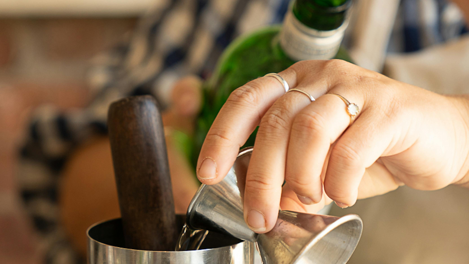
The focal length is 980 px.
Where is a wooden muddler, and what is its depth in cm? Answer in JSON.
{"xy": [143, 173], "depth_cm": 55.1}
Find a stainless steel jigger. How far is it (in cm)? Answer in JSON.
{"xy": [284, 244], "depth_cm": 49.6}
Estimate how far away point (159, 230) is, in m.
0.558
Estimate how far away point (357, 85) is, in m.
0.527
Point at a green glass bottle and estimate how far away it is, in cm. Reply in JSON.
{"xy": [278, 49], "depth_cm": 66.1}
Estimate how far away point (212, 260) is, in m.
0.525
